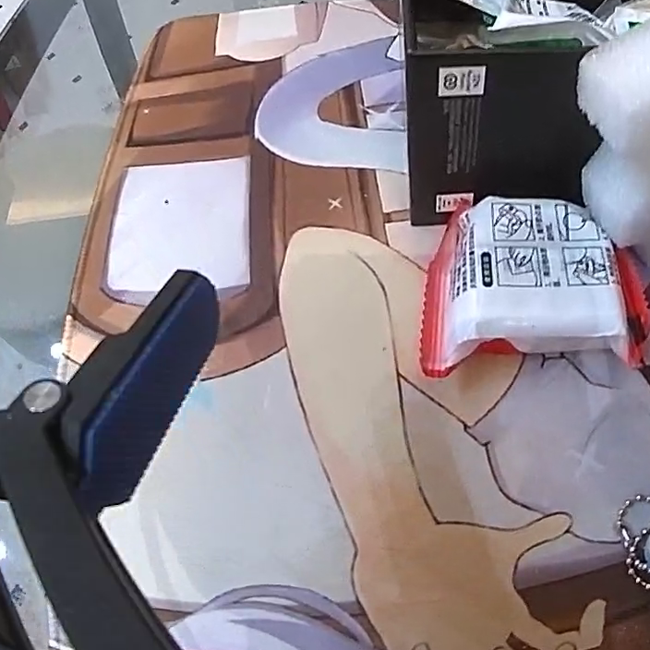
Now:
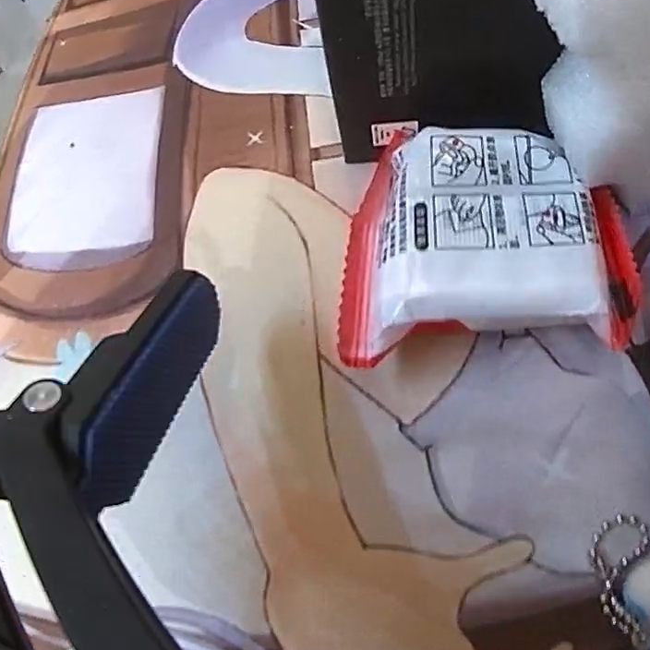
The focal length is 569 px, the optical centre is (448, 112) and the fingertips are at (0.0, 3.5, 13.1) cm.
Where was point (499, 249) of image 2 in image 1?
[545, 287]
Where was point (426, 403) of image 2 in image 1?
[484, 409]
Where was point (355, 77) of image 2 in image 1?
[426, 157]
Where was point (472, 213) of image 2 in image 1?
[524, 261]
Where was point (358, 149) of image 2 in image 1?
[425, 214]
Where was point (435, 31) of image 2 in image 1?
[494, 124]
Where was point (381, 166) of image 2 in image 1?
[450, 226]
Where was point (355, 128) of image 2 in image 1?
[424, 197]
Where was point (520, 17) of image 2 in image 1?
[560, 115]
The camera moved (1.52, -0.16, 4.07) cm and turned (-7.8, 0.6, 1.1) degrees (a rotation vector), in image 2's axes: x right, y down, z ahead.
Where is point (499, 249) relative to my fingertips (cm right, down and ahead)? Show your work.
In image 1: (545, 287)
Lens distortion: too large to triangulate
Depth ≈ 11.7 cm
Right of the camera = (x − centre x) × depth ÷ focal length = (499 − 448) × 11.7 ÷ 569 = 1.0 cm
Down from the camera = (y − centre y) × depth ÷ focal length = (249 − 112) × 11.7 ÷ 569 = 2.8 cm
Offset = (right, down, depth) − fingertips = (1.0, 2.8, 11.7) − (0.0, 3.5, 13.1) = (1.0, -0.7, -1.4) cm
Between the fingers? yes
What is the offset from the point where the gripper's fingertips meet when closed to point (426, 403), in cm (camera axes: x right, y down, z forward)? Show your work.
In image 1: (484, 409)
Lens distortion: too large to triangulate
Depth ≈ 11.7 cm
Right of the camera ≈ -0.5 cm
Down from the camera ≈ 6.6 cm
Offset = (right, down, depth) − fingertips = (-0.5, 6.6, 11.7) − (0.0, 3.5, 13.1) = (-0.5, 3.1, -1.4) cm
Between the fingers? no
